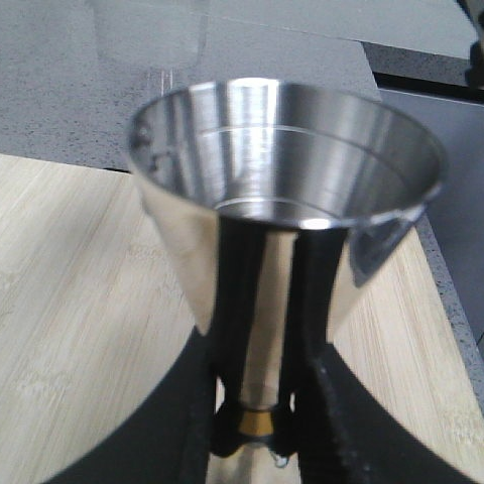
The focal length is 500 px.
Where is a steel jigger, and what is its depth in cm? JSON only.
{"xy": [281, 189], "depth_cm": 12.7}
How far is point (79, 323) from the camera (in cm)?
20.8
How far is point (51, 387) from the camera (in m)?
0.18
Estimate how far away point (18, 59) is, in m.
0.46
